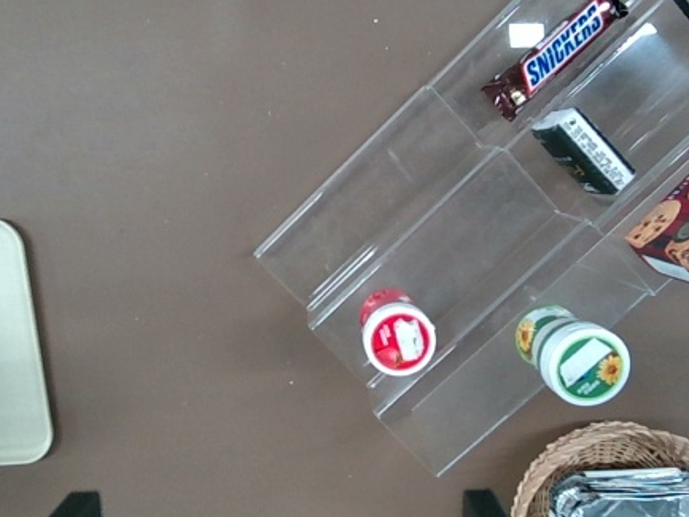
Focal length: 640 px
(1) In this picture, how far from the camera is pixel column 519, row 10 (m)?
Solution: About 0.585 m from the camera.
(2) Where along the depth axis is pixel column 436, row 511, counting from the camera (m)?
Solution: The camera is 0.657 m from pixel column 436, row 511.
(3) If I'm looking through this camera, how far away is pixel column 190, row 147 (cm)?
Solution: Close to 60.3 cm.
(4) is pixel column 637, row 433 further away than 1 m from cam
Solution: No.
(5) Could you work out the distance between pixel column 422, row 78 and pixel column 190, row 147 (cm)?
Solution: About 22.9 cm apart.
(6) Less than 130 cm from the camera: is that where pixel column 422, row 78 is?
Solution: Yes.
